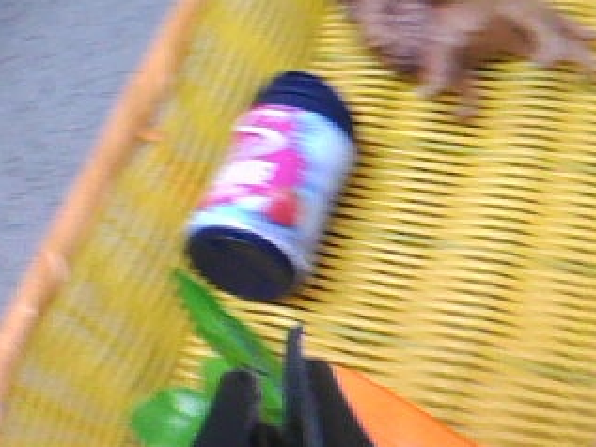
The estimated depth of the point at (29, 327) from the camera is twenty-nine centimetres.
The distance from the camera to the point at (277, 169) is thirty-three centimetres.
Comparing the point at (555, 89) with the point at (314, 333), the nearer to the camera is the point at (314, 333).
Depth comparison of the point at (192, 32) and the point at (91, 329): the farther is the point at (192, 32).
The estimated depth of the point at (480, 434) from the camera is thirty-two centimetres.
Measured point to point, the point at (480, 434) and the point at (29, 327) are sixteen centimetres apart.
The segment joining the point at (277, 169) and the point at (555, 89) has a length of fifteen centimetres.
